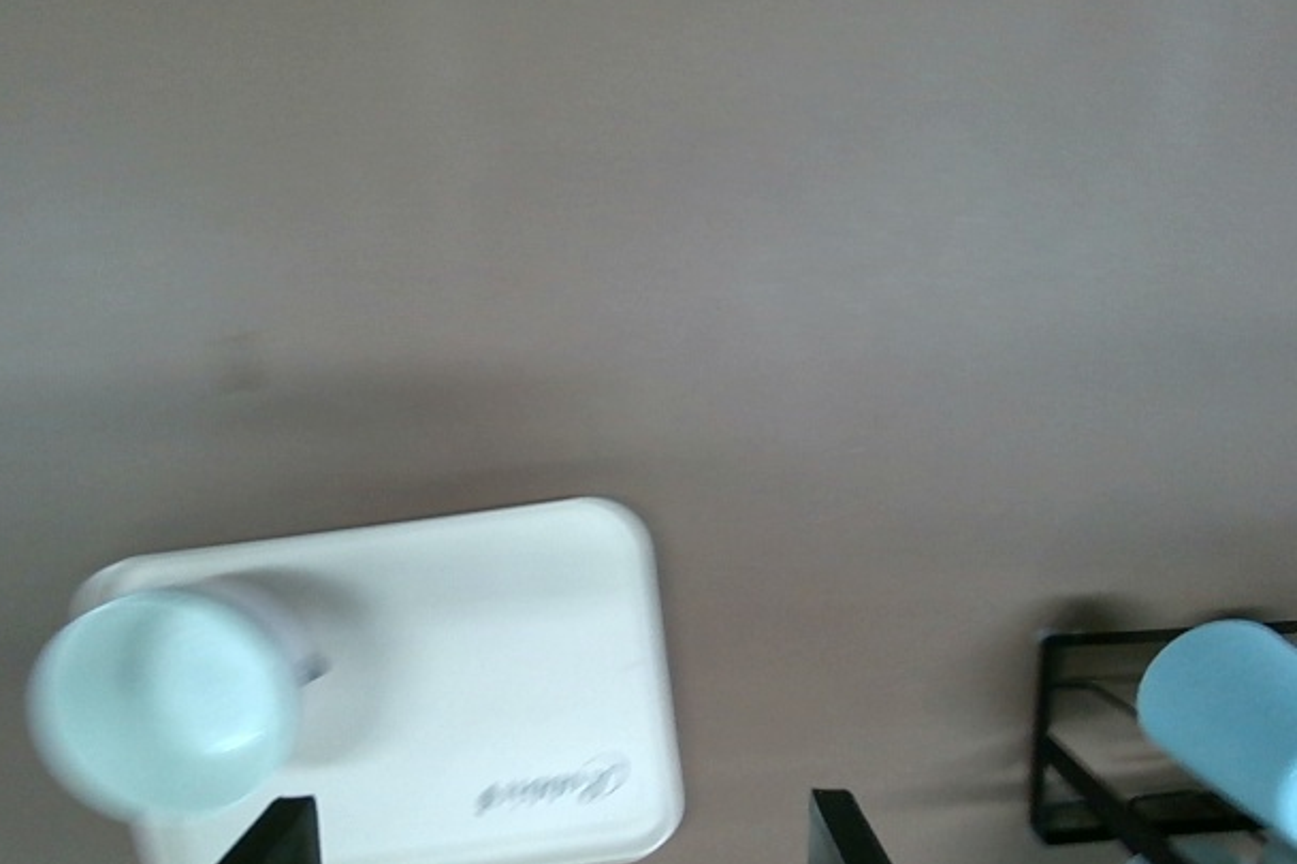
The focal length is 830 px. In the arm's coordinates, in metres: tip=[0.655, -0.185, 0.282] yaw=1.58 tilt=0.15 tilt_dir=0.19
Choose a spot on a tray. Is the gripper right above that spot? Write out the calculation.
Tray: pixel (506, 677)
Spot straight below the gripper: (586, 486)
Offset right in the image ~ -0.049 m
Offset up in the image ~ -0.109 m
Image right, in the arm's axes = (cos(yaw), sin(yaw)) = (cos(1.58), sin(1.58)) = (-0.009, 1.000)
Image up, in the arm's axes = (-sin(yaw), cos(yaw)) = (-1.000, -0.009)
Move = offset right * image right + offset up * image up = -0.049 * (-0.009, 1.000) + (-0.109) * (-1.000, -0.009) = (0.109, -0.048) m
New position = tip + move = (0.655, -0.185) + (0.109, -0.048) = (0.764, -0.233) m
Distance to move = sqrt(0.109**2 + (-0.048)**2) = 0.119 m
Lined up (within 0.02 m)? 0.119 >= 0.02, so no
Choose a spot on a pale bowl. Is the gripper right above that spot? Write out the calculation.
Pale bowl: pixel (163, 698)
Spot straight below the gripper: (586, 486)
Offset right in the image ~ -0.233 m
Offset up in the image ~ -0.106 m
Image right, in the arm's axes = (cos(yaw), sin(yaw)) = (cos(1.58), sin(1.58)) = (-0.009, 1.000)
Image up, in the arm's axes = (-sin(yaw), cos(yaw)) = (-1.000, -0.009)
Move = offset right * image right + offset up * image up = -0.233 * (-0.009, 1.000) + (-0.106) * (-1.000, -0.009) = (0.108, -0.232) m
New position = tip + move = (0.655, -0.185) + (0.108, -0.232) = (0.763, -0.417) m
Distance to move = sqrt(0.108**2 + (-0.232)**2) = 0.256 m
Lined up (within 0.02 m)? 0.256 >= 0.02, so no
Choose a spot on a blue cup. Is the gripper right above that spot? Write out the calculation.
Blue cup: pixel (1221, 711)
Spot straight below the gripper: (586, 486)
Offset right in the image ~ 0.287 m
Offset up in the image ~ -0.090 m
Image right, in the arm's axes = (cos(yaw), sin(yaw)) = (cos(1.58), sin(1.58)) = (-0.009, 1.000)
Image up, in the arm's axes = (-sin(yaw), cos(yaw)) = (-1.000, -0.009)
Move = offset right * image right + offset up * image up = 0.287 * (-0.009, 1.000) + (-0.090) * (-1.000, -0.009) = (0.087, 0.288) m
New position = tip + move = (0.655, -0.185) + (0.087, 0.288) = (0.742, 0.103) m
Distance to move = sqrt(0.087**2 + 0.288**2) = 0.301 m
Lined up (within 0.02 m)? 0.301 >= 0.02, so no
